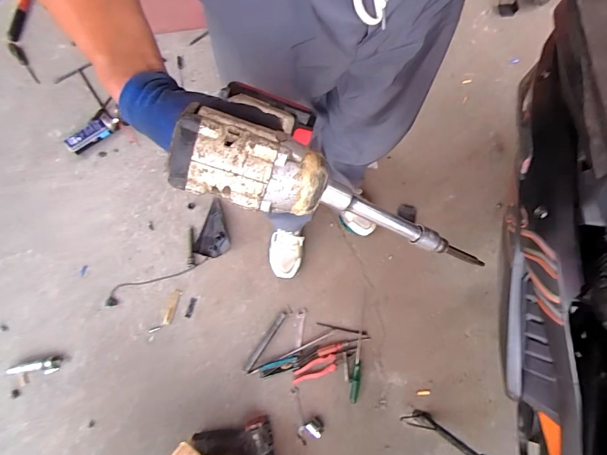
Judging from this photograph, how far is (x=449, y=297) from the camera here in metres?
0.971

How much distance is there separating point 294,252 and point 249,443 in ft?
1.557

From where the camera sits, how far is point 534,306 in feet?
1.452

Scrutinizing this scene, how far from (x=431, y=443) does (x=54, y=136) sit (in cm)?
138.0

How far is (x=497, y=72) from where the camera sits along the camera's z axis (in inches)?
46.74

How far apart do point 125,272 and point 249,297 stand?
1.169 ft

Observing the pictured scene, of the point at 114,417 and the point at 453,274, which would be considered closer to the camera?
the point at 114,417

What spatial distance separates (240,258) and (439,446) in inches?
27.90

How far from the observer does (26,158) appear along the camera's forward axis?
1060 mm

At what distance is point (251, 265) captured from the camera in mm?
1026

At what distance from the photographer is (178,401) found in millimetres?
882

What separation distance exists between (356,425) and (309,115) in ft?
2.565

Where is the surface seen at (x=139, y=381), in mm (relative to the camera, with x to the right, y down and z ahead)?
(-412, 389, 886)

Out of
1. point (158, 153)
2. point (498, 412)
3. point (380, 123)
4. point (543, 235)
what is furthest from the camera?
point (158, 153)

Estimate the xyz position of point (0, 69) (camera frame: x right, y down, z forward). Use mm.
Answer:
(-958, -502, 1130)

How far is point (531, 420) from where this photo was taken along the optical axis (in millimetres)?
540

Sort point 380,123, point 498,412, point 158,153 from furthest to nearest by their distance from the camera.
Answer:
point 158,153, point 498,412, point 380,123

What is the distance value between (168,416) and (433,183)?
984 mm

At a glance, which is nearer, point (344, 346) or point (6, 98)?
point (344, 346)

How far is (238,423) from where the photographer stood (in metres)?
0.852

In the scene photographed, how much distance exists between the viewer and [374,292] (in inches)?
38.43

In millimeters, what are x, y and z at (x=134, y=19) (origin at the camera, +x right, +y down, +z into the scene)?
(-145, -180, 303)

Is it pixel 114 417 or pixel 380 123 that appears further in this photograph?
pixel 114 417
